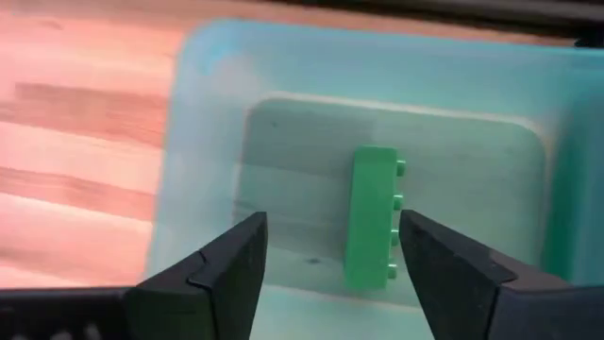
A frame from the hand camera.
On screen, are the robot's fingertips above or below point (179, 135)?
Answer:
Below
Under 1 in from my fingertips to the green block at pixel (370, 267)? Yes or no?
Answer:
No
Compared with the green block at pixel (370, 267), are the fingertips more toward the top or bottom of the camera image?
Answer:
Top
